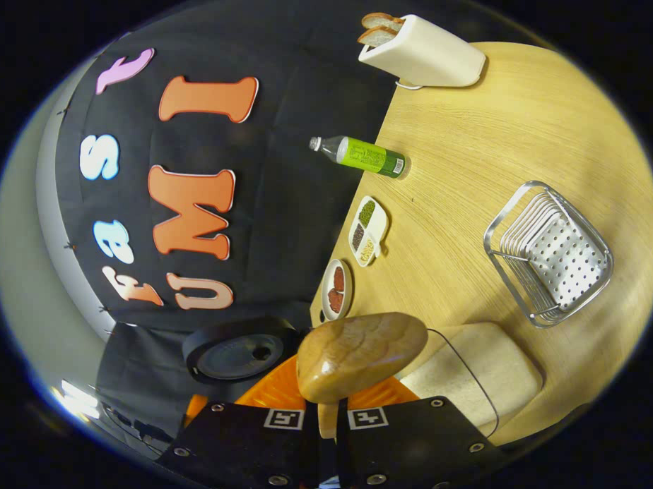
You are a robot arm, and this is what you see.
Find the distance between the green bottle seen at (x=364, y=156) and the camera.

Around 37 centimeters.

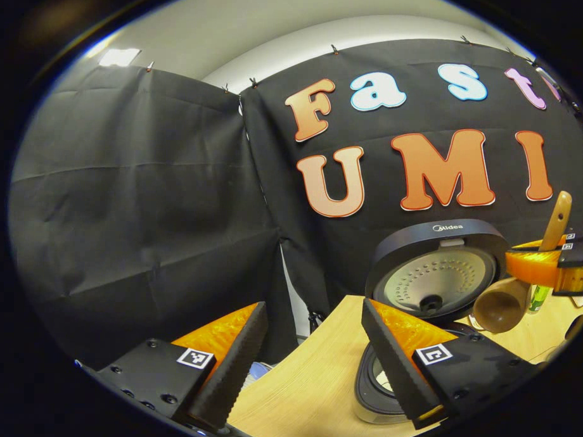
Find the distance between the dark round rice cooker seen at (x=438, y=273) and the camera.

Around 23 centimeters.

